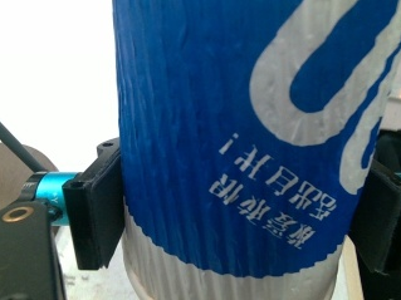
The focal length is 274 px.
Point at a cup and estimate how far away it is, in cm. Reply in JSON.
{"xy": [239, 136], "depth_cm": 5.2}
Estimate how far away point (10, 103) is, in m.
0.239
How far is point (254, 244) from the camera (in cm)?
6.1
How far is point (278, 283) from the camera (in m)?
0.067
